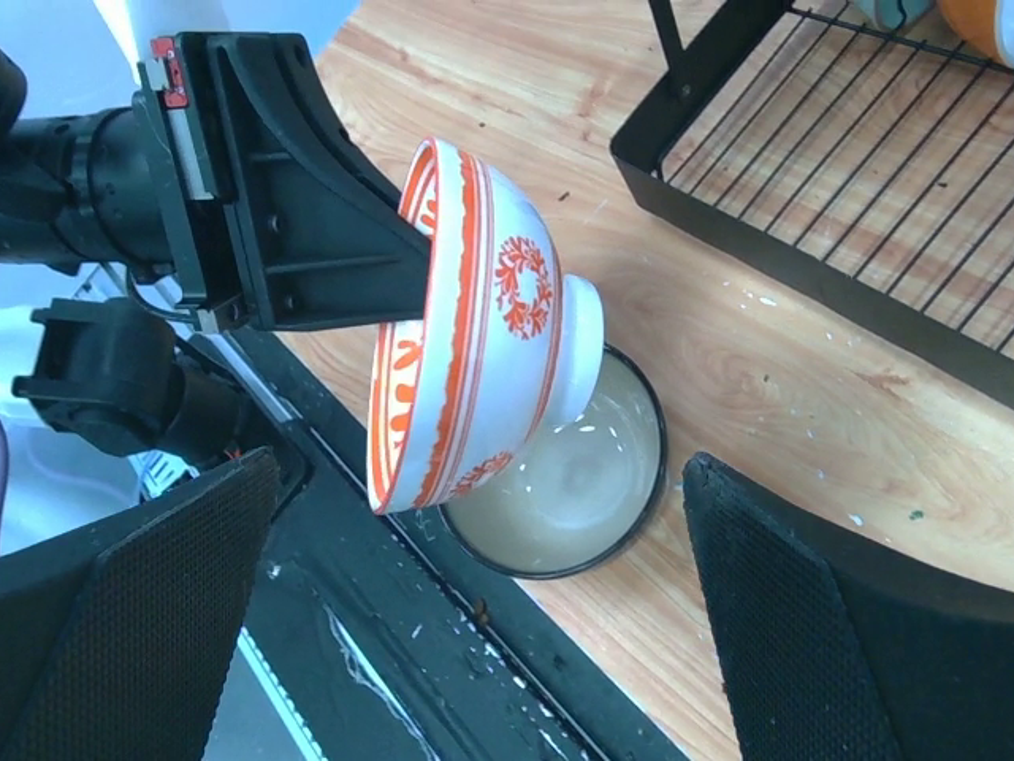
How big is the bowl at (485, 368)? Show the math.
Physical size ≈ 8.3 cm
Opposite edges: (464, 494), (517, 188)
Apparent size = √((517 - 464)² + (494 - 188)²) = 311 px
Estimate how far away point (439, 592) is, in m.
0.405
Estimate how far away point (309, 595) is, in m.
0.440
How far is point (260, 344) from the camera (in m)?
0.558
